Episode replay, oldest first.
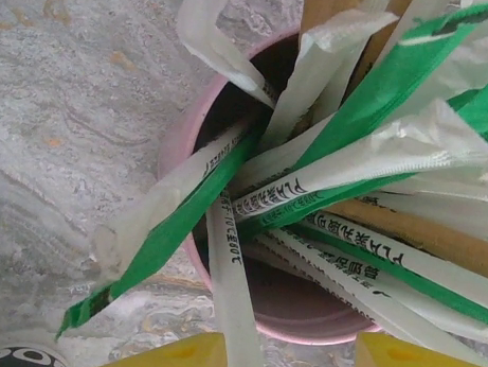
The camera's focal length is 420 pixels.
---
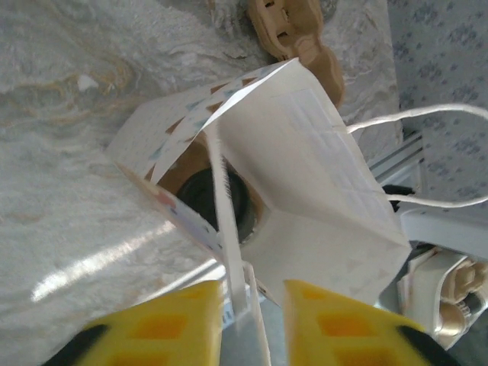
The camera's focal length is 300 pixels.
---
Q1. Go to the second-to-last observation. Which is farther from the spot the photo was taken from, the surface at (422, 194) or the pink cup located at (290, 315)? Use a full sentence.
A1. Of the surface at (422, 194) and the pink cup located at (290, 315), the more remote from the camera is the pink cup located at (290, 315).

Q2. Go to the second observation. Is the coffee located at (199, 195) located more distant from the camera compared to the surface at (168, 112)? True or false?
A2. true

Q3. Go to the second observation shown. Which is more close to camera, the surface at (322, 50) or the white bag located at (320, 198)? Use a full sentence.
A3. From the camera's viewpoint, the closer of the surface at (322, 50) and the white bag located at (320, 198) is the white bag located at (320, 198).

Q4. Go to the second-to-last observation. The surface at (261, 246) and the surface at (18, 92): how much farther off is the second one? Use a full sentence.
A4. The surface at (18, 92) sits deeper in the scene than the surface at (261, 246), by 2.8 in.

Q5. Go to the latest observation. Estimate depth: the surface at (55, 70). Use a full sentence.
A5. Looking through the camera, the surface at (55, 70) is about 13.0 in away.

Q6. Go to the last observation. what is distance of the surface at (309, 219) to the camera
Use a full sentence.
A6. The z-distance from the camera to the surface at (309, 219) is 14.6 in.

